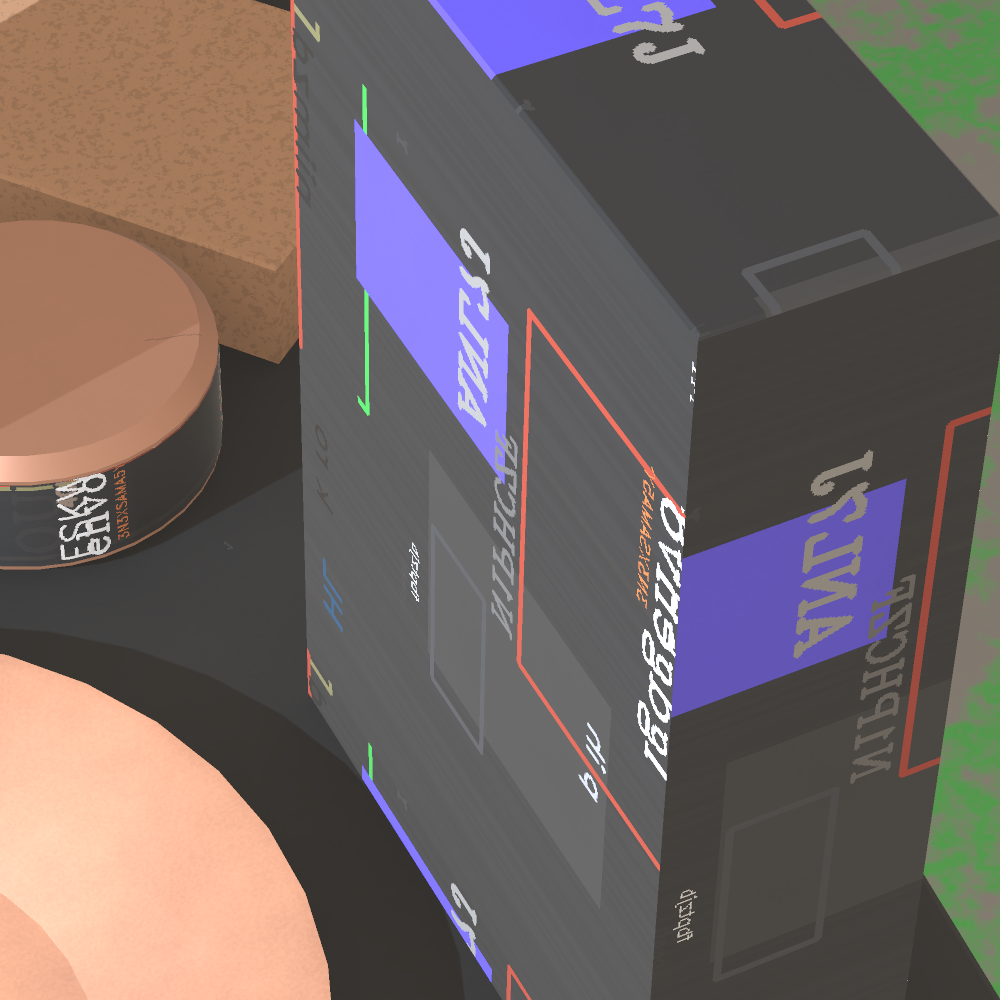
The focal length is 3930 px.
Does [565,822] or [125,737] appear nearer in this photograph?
[565,822]

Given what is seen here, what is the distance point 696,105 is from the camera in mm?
627

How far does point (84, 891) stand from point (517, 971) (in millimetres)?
91

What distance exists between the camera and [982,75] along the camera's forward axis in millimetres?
2165

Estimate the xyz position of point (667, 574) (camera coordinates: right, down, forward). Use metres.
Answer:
(0.027, 0.012, 0.630)

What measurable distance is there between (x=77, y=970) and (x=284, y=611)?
0.359ft

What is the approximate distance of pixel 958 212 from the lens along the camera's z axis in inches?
23.99

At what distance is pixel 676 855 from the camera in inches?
26.62

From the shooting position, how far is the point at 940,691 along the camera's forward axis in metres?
0.681

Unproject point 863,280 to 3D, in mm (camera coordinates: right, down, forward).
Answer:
(55, -33, 598)

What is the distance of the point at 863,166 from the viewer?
61.7cm

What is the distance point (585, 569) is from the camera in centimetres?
66.3

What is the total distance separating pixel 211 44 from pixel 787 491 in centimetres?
36.2

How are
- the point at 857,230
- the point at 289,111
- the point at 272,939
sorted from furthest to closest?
the point at 289,111
the point at 272,939
the point at 857,230

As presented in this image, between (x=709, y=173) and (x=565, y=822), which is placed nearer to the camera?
(x=709, y=173)

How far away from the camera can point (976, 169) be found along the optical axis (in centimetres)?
210.8

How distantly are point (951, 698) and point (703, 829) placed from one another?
1.177 m

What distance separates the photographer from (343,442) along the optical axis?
763mm

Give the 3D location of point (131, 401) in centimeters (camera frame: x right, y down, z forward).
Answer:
(-8.0, -2.1, 85.4)

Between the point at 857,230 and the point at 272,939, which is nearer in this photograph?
the point at 857,230

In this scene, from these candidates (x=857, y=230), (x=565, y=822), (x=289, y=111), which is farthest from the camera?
(x=289, y=111)

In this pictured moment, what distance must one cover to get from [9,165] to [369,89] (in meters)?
0.248

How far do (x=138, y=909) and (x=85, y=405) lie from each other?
0.124 m
